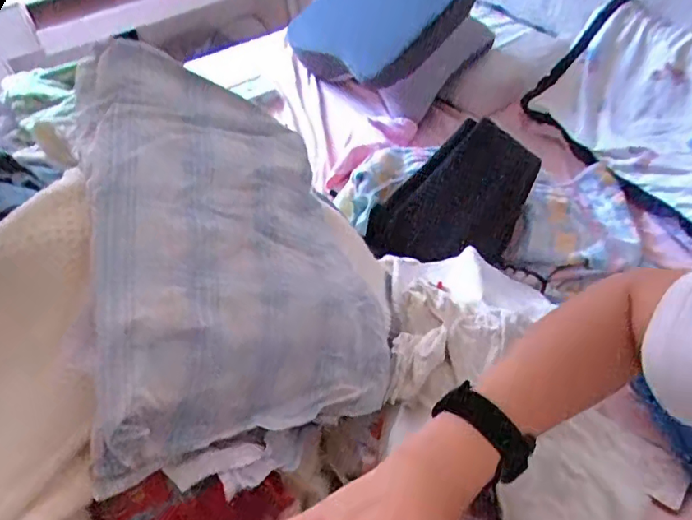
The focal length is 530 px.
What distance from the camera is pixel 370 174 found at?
106.6 cm

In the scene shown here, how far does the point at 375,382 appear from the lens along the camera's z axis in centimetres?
63.5

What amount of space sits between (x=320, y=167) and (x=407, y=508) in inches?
44.87

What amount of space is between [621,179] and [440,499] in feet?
3.521

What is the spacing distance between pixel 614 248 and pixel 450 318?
418 millimetres

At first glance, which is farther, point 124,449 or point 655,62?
point 655,62

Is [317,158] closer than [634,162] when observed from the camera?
No

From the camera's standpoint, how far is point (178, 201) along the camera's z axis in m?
0.507

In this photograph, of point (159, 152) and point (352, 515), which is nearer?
point (352, 515)

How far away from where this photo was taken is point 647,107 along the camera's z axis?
1.187m

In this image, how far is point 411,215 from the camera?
1083 mm

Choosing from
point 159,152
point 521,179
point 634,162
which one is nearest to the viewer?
point 159,152

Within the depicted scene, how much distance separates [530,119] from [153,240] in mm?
1132

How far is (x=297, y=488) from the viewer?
66.2 centimetres

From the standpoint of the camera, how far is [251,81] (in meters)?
1.880

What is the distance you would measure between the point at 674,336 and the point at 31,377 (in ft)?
1.634

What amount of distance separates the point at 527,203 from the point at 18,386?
0.907 m

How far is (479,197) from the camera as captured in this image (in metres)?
1.039

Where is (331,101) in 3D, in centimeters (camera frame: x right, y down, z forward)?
(-4.2, -45.7, 151.7)

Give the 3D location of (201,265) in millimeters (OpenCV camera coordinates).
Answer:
(-134, 5, 485)

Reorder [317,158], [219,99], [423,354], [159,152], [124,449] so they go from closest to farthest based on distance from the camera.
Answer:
[124,449] → [159,152] → [219,99] → [423,354] → [317,158]

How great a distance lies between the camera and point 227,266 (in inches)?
19.83

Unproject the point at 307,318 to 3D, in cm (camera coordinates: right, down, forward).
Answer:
(-4.0, 6.1, 54.8)
